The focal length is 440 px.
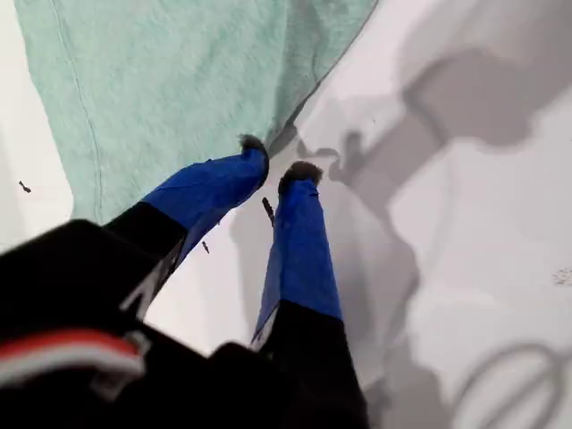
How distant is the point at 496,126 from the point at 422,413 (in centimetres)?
10.9

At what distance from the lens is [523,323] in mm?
149

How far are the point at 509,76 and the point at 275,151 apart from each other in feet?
0.287

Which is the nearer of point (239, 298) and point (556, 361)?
point (556, 361)

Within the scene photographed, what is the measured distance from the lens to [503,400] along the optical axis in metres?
0.155

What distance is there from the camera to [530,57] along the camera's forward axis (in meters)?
0.136

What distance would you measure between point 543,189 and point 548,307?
0.039 m

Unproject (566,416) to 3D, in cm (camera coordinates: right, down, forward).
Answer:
(9.3, 6.6, 14.5)

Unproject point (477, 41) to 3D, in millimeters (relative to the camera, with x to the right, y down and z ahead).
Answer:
(62, -55, 141)

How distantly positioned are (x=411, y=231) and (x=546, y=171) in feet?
0.153

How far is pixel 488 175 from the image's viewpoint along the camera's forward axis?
147 millimetres

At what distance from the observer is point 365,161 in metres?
0.165

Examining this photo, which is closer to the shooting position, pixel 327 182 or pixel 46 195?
pixel 327 182

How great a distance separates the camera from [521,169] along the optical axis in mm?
142

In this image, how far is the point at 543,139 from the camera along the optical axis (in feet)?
0.452

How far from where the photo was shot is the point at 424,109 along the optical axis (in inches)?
5.98

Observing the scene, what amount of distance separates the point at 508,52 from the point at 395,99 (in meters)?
0.037

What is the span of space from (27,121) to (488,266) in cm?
26.8

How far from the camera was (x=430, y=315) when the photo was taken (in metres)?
0.163

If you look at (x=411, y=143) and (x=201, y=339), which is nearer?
(x=411, y=143)

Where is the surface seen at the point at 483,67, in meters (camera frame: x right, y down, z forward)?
(0.064, -0.047, 0.142)
